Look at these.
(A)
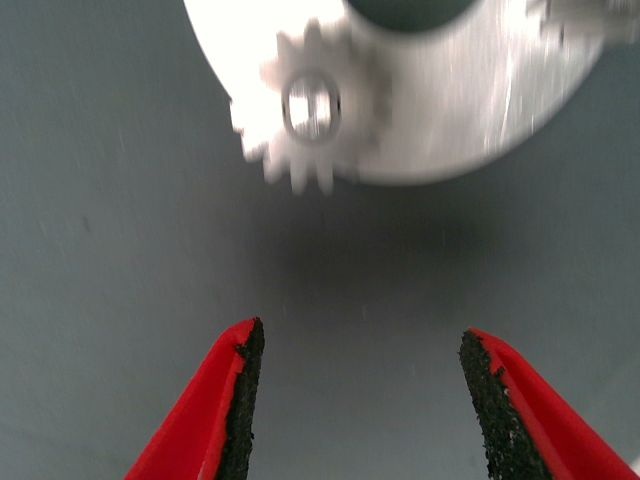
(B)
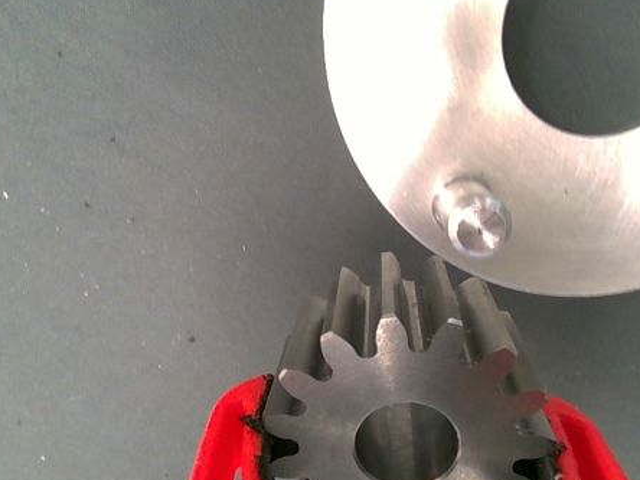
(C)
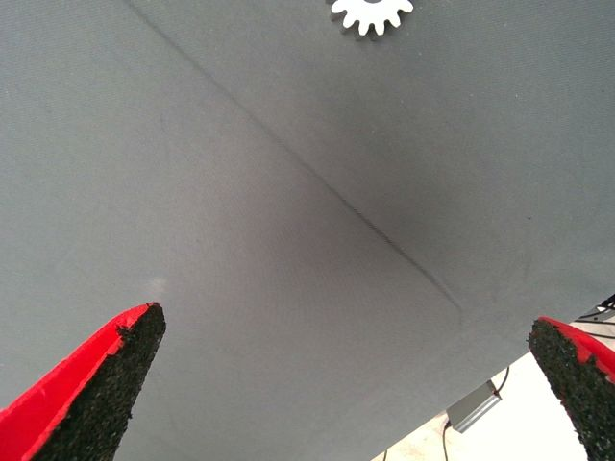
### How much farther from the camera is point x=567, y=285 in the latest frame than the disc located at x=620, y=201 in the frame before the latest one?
10.3 centimeters.

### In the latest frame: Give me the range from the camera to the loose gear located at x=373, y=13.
About 16.8 centimeters.

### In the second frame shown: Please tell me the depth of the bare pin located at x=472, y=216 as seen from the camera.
About 13.3 centimeters.

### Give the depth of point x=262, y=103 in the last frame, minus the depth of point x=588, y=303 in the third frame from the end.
3.7 centimeters.

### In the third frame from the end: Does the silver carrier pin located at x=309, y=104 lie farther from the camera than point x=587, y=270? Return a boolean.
False

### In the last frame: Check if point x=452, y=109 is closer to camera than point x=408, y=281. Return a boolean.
True

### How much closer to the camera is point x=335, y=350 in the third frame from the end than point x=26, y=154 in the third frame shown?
5.1 centimeters.

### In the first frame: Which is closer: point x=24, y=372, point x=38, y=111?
Point x=38, y=111.

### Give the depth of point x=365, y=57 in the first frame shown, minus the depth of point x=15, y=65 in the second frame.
-3.5 centimeters.

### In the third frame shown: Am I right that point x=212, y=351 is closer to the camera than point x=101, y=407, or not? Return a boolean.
False

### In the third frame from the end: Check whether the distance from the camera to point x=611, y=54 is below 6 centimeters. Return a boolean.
False

